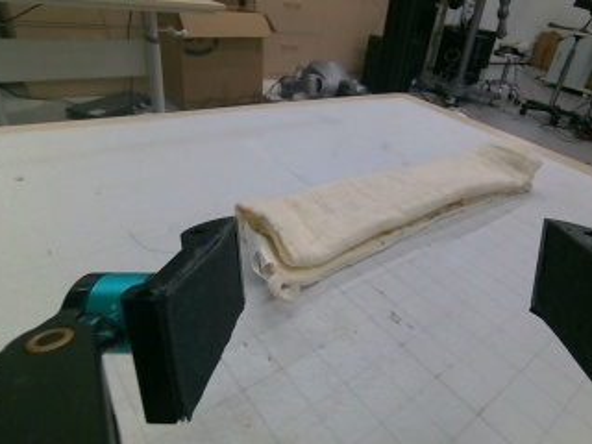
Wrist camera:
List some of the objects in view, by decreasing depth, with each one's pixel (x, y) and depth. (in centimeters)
cardboard box: [544, 49], 393.6 cm
beige drawer cabinet: [304, 30], 292.7 cm
cardboard box: [219, 61], 229.7 cm
folded cream towel: [296, 239], 24.3 cm

